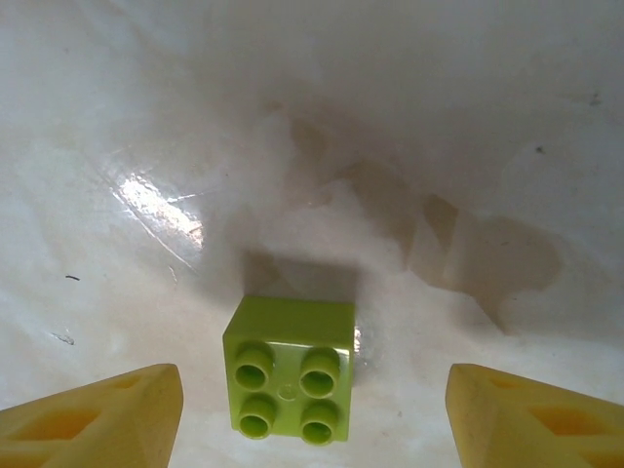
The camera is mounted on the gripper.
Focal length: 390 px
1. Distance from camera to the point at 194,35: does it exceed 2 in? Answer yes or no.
Yes
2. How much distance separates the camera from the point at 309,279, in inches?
4.1 in
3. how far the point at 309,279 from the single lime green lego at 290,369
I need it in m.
0.024 m
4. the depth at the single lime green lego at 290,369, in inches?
3.6 in
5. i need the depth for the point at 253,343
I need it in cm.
9.1 cm
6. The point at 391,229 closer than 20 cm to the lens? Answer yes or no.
Yes
